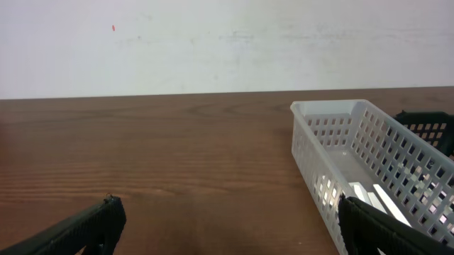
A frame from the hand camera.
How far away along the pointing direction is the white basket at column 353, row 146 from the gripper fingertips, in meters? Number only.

0.269

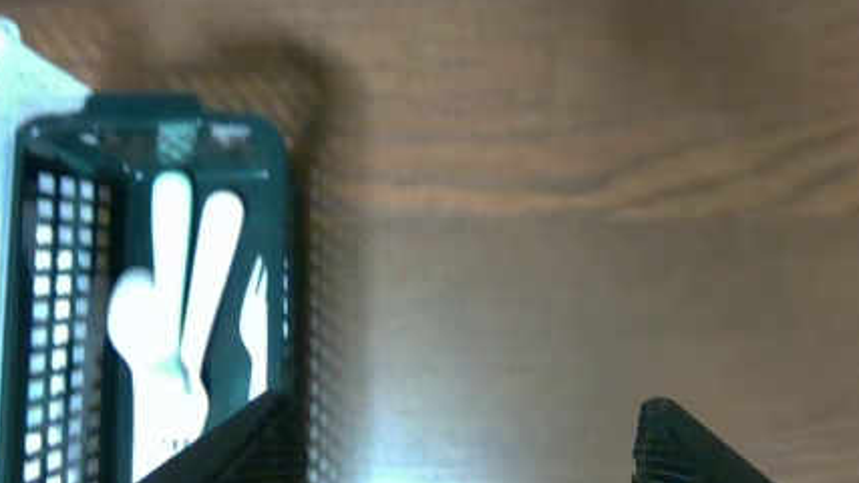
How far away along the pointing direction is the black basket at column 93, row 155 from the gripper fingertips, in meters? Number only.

0.244

